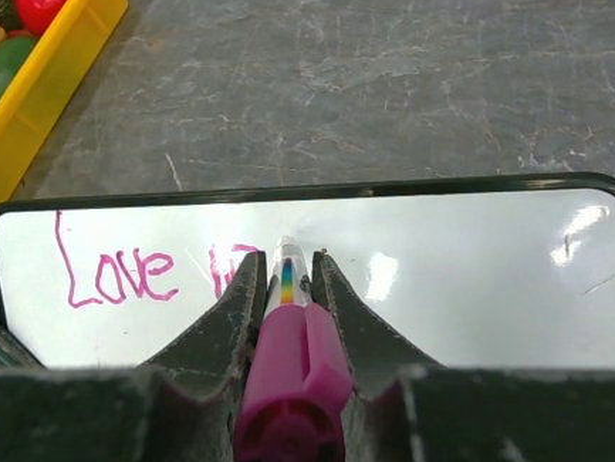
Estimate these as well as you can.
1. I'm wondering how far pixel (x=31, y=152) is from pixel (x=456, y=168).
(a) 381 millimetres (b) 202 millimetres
a
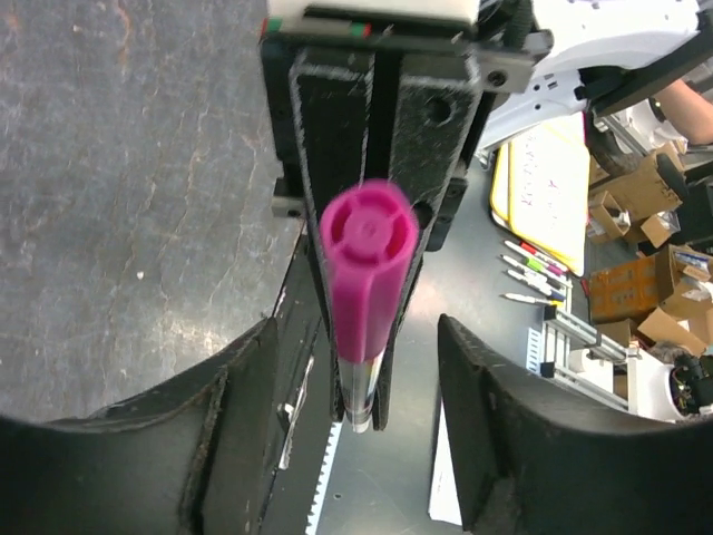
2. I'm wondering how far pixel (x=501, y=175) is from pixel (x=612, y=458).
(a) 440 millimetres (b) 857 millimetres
b
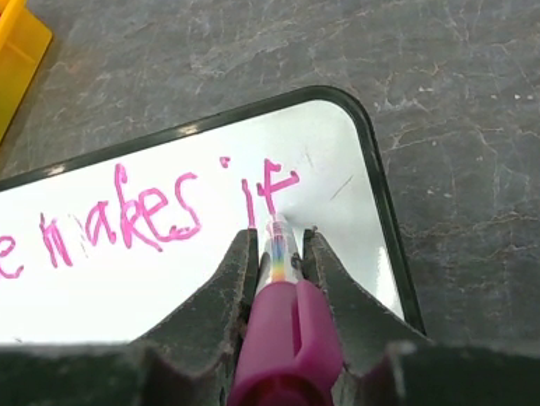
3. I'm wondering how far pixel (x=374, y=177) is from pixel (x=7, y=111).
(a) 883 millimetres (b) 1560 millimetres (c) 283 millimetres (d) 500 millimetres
d
